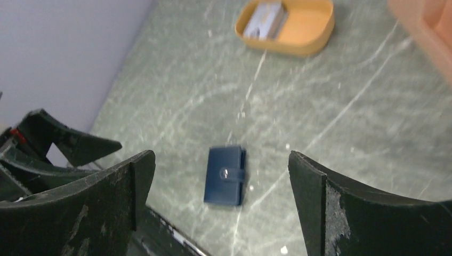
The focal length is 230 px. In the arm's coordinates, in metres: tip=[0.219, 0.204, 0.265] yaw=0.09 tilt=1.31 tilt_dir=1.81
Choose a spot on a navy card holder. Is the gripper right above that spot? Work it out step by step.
Navy card holder: pixel (225, 176)
Going straight down, the gripper lands at: (308, 196)
Offset right in the image ≈ -0.132 m
Offset up in the image ≈ 0.038 m
Image right, in the arm's axes = (cos(yaw), sin(yaw)) = (cos(0.09), sin(0.09)) = (0.996, 0.090)
Image up, in the arm's axes = (-sin(yaw), cos(yaw)) = (-0.090, 0.996)
Move = offset right · image right + offset up · image up = -0.132 · (0.996, 0.090) + 0.038 · (-0.090, 0.996) = (-0.135, 0.026) m
Goal = tip + move = (0.219, 0.204) + (-0.135, 0.026) = (0.084, 0.230) m
Length of the move = √((-0.135)² + 0.026²) = 0.137 m
Lined up (within 0.02 m)? 0.137 ≥ 0.02, so no
